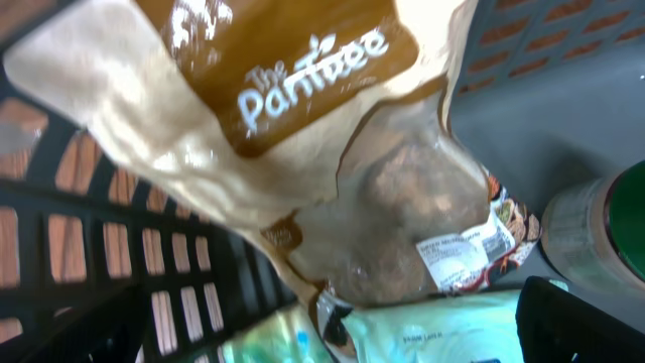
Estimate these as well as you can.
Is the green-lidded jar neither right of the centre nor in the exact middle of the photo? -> No.
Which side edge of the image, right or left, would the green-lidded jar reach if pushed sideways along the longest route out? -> Left.
